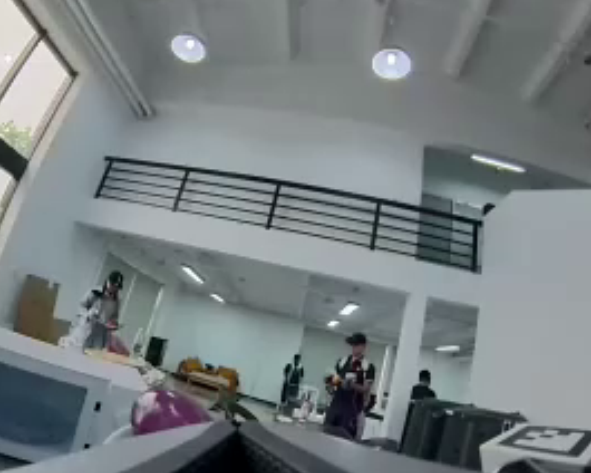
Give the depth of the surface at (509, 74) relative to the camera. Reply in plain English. It's roughly 477 cm from the lens.
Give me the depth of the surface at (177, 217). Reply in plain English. It's roughly 463 cm from the lens.
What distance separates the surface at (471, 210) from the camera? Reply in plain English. 498 cm or so.
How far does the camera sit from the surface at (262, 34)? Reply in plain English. Close to 472 cm.
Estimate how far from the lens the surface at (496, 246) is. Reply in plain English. Around 416 cm.
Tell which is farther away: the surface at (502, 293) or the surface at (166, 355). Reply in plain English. The surface at (166, 355) sits farther back.
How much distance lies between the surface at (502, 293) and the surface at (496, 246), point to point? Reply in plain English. About 68 cm, straight-line.
